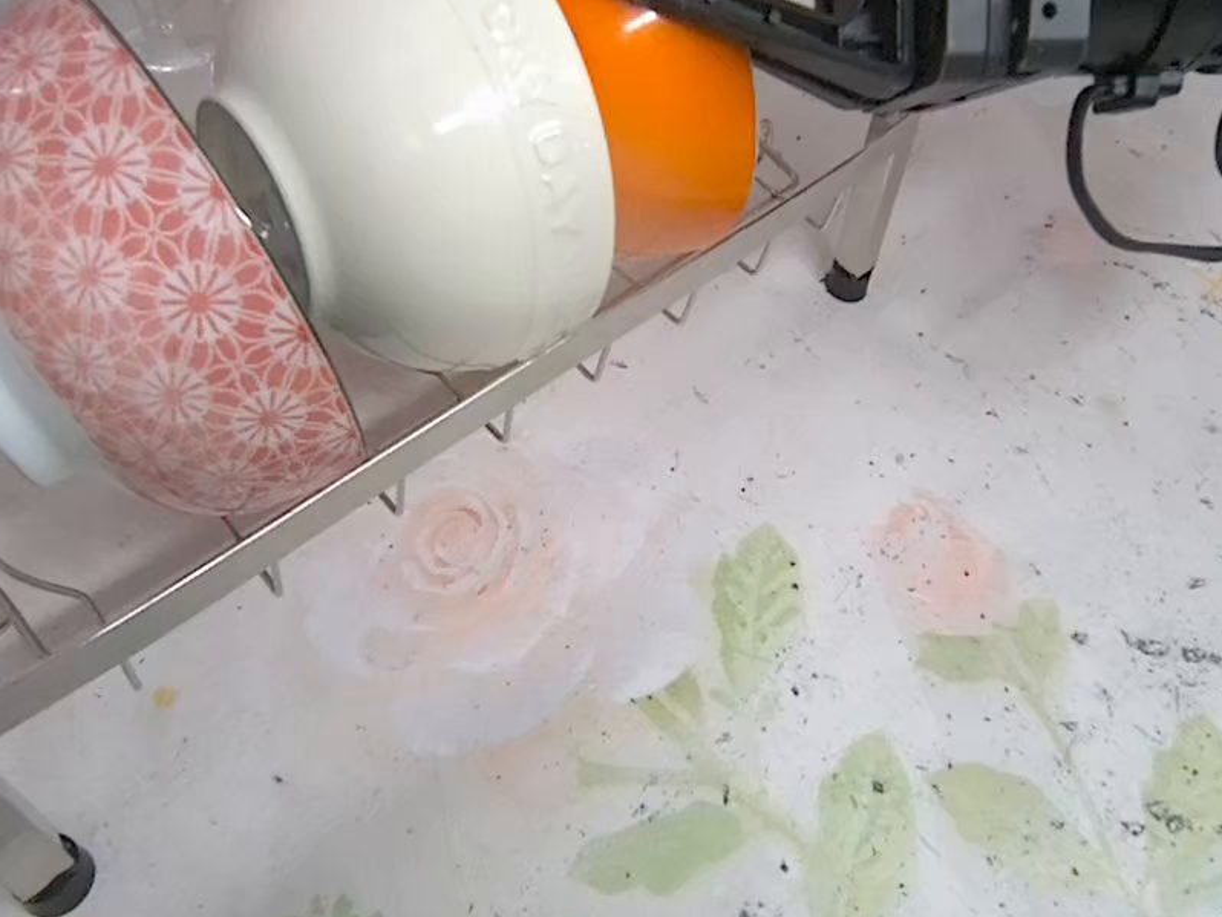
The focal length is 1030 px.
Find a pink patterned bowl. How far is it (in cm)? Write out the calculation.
Position in the image: (72, 192)
Edges: (20, 344), (233, 202)
Span in pixels = sqrt((233 - 20)^2 + (344 - 202)^2) = 256 px
True span: about 4.6 cm
Depth = focal length * true span / span in pixels = 1030 * 4.6 / 256 = 18.5 cm
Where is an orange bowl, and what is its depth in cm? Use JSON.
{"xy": [665, 71], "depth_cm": 25.1}
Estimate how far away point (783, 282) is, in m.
0.399
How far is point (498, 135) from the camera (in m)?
0.220
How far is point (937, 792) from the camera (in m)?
0.289
